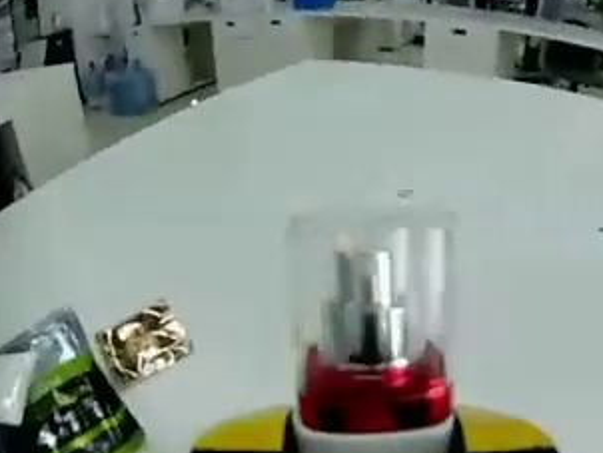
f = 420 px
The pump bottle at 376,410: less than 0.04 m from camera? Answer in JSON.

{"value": false}

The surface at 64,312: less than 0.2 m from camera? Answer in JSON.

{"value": false}

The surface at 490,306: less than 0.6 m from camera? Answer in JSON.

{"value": true}

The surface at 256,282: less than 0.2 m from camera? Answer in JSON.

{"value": false}

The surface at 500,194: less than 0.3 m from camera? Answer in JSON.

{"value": false}

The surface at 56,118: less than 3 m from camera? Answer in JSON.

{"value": true}

